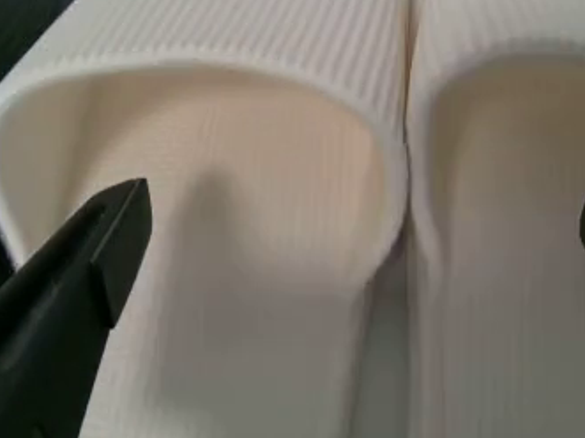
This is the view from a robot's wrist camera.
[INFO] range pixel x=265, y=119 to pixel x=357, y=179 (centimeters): 3.2
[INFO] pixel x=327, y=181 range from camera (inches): 6.3
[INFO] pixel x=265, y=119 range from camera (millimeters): 165
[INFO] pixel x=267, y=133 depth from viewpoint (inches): 6.5
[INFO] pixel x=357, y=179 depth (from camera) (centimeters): 15.9
